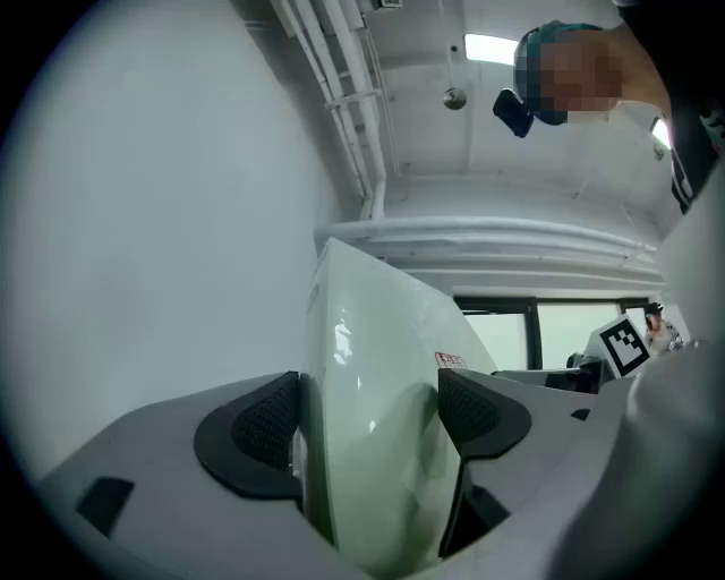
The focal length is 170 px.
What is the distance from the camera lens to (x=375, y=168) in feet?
4.328

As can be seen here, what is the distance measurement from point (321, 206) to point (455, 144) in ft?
4.900

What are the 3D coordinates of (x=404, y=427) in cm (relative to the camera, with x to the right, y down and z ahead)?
(2.2, 7.4, 7.5)

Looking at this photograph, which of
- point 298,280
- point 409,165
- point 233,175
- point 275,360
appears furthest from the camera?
point 409,165

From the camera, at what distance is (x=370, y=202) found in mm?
1618

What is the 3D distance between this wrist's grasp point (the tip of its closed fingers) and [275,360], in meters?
1.136

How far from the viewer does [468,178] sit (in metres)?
1.573

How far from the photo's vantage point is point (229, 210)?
2.043 feet

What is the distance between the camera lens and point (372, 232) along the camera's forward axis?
45.41 inches

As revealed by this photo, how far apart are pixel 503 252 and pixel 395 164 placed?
136.7cm

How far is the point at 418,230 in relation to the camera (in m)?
1.063

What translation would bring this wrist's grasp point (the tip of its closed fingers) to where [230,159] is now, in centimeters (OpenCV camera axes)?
(-62.2, -65.2, 43.8)

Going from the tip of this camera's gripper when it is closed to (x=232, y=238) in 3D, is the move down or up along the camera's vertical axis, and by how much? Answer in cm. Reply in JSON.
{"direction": "up", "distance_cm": 29.4}

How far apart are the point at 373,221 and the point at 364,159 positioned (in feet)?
2.154

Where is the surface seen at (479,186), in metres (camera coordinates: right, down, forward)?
(1.334, -1.197, 1.584)

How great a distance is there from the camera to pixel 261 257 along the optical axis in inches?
33.51

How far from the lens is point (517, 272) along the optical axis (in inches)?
46.65

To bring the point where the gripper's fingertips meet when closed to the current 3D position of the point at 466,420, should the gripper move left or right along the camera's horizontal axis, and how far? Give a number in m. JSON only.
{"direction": "right", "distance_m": 0.038}

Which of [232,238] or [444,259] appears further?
[444,259]

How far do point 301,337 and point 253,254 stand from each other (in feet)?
2.389

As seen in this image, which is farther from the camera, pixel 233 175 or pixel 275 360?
pixel 275 360

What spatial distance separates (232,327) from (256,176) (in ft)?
2.603

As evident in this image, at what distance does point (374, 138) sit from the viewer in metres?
1.077

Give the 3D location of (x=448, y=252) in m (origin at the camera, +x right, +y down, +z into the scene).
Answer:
(0.605, -0.272, 1.153)

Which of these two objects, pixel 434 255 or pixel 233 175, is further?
pixel 434 255

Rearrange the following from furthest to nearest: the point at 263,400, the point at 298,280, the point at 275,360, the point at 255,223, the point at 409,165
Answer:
1. the point at 409,165
2. the point at 298,280
3. the point at 275,360
4. the point at 255,223
5. the point at 263,400

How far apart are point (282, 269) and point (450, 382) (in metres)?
1.119
